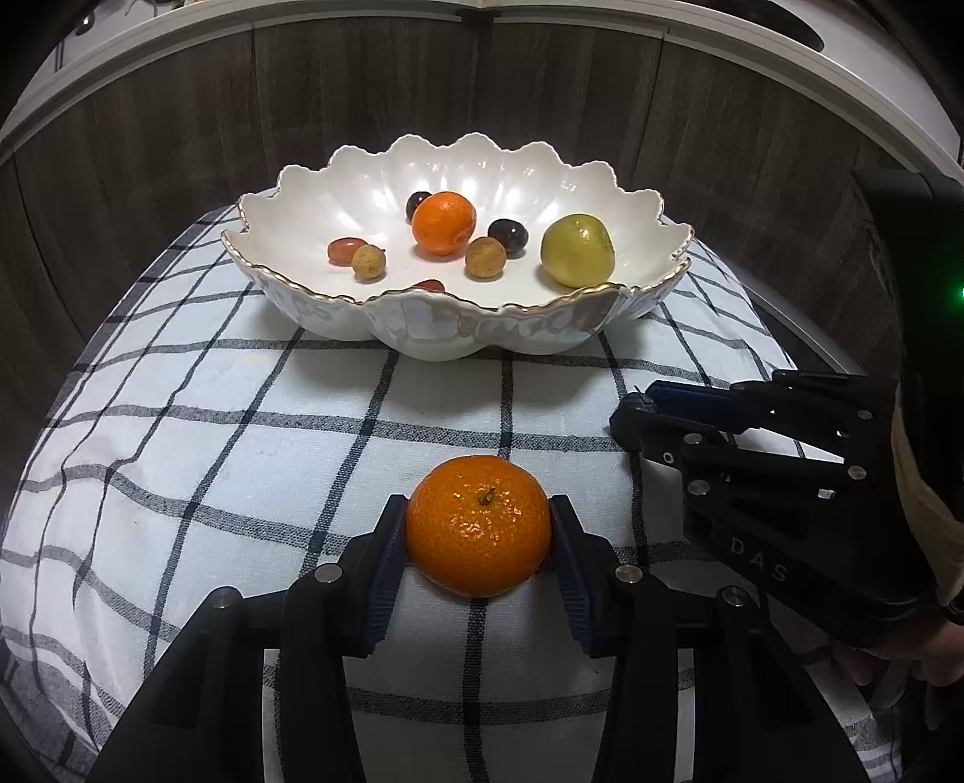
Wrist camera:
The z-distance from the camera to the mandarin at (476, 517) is 9.7 centimeters.
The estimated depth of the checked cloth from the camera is 14.3 centimeters.
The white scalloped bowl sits 12.3 centimeters from the camera.
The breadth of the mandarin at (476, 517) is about 4.2 centimeters.
